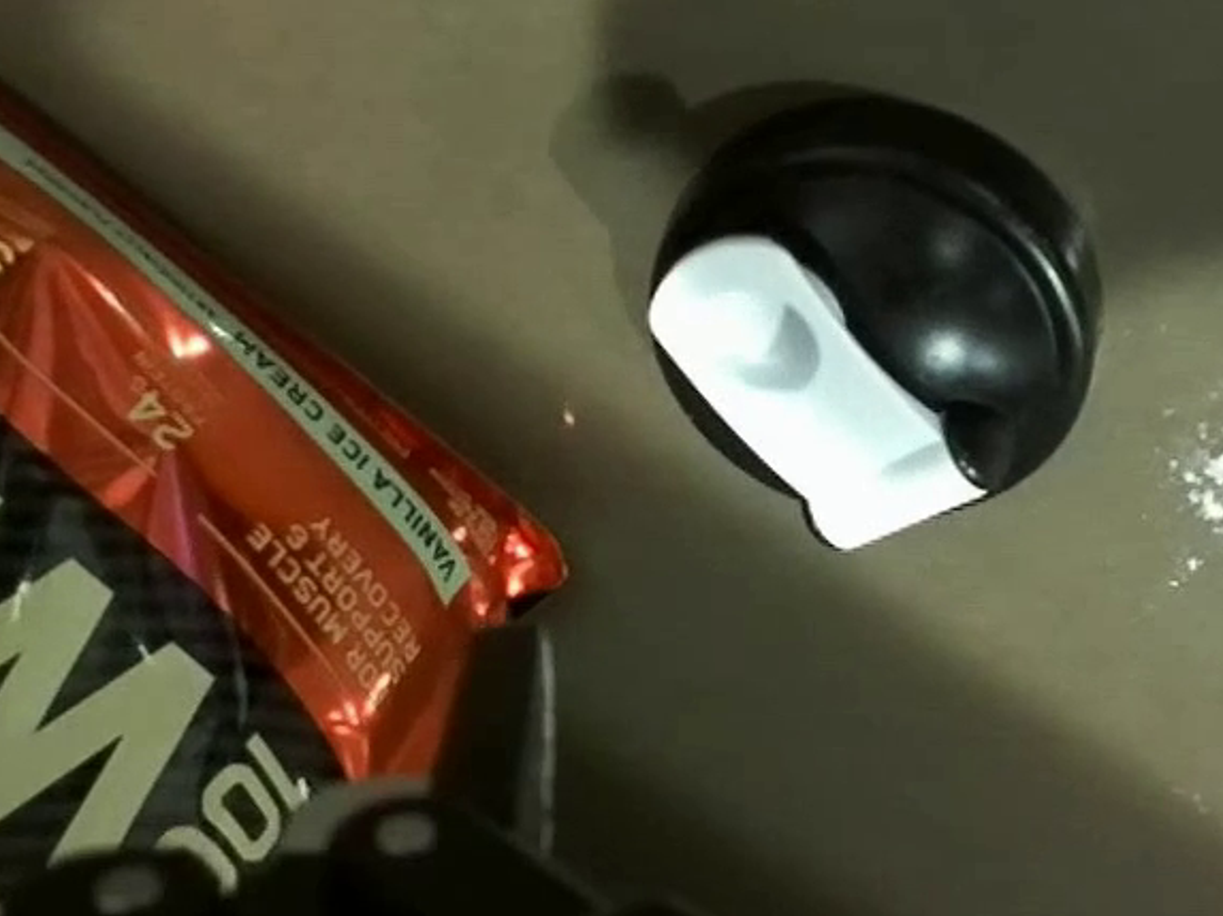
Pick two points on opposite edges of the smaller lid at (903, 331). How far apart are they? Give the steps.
Real size ≈ 9.3 cm
Endpoints: (709, 161), (1049, 459)
Size in pixels = √((1049 - 709)² + (459 - 161)²) = 452 px
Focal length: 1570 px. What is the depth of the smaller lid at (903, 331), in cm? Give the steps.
Distance from the camera = focal length × real size / size in pixels = 1570 × 9.3 / 452 = 32.3 cm
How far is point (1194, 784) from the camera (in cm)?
41.0
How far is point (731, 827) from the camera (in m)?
0.481
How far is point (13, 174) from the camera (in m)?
0.346
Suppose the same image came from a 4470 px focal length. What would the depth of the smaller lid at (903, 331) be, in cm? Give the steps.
Distance from the camera = focal length × real size / size in pixels = 4470 × 9.3 / 452 = 92.0 cm
